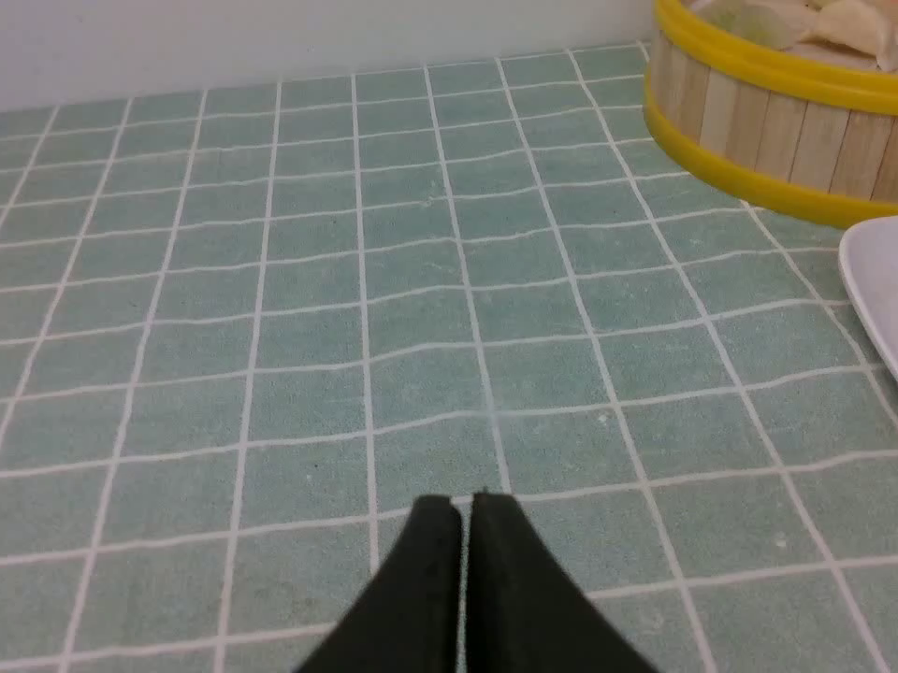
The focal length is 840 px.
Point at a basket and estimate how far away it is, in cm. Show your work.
Location: (788, 132)
Edge pixels: (818, 222), (854, 68)
Size in pixels = sqrt((854 - 818)**2 + (222 - 68)**2) = 158 px
Real size ~ 7.1 cm
Depth = focal length * real size / size in pixels = 840 * 7.1 / 158 = 37.7 cm
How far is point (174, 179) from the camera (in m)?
0.470
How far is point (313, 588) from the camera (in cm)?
26.8
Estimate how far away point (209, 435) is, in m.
0.321
